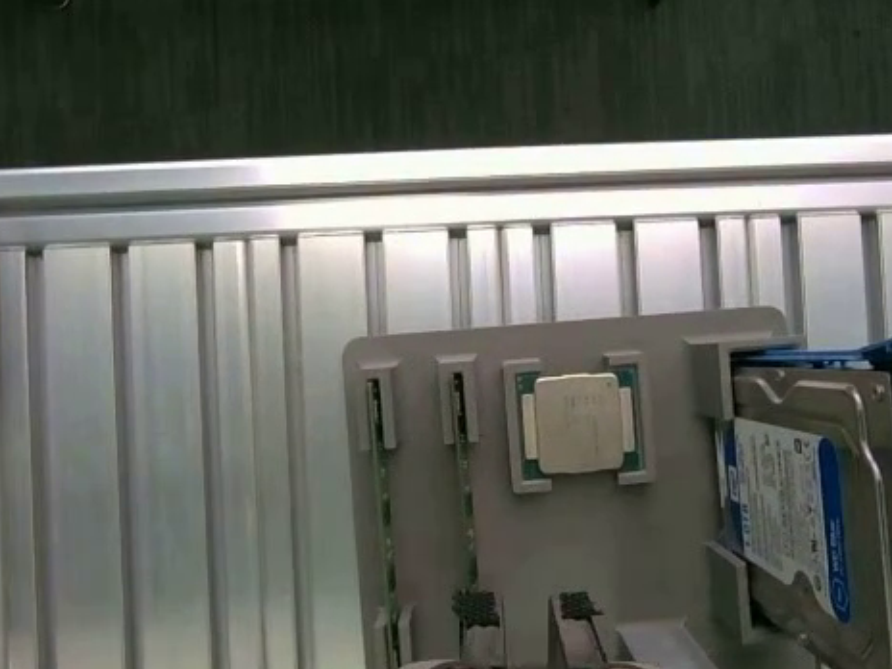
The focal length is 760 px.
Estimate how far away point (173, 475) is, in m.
0.35
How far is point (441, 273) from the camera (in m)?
0.36
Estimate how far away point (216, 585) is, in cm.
35.0
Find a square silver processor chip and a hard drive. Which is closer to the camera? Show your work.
Square silver processor chip: pixel (577, 408), depth ≈ 33.7 cm
Hard drive: pixel (860, 558), depth ≈ 22.4 cm
Comparison: 22.4 < 33.7
Answer: hard drive
